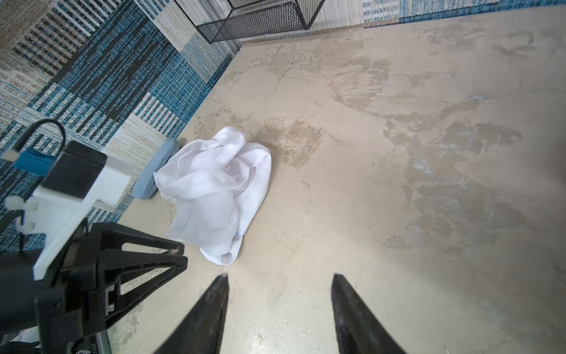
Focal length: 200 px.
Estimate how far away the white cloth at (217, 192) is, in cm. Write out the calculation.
Physical size ~ 15.3 cm
Opposite edges: (162, 167), (257, 210)
Apparent size = sqrt((257 - 162)**2 + (210 - 167)**2) = 104 px
Depth = focal length * physical size / apparent size = 200 * 15.3 / 104 = 29.4 cm
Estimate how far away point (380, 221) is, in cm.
23.1
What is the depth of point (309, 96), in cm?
38.1
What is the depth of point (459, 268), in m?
0.18
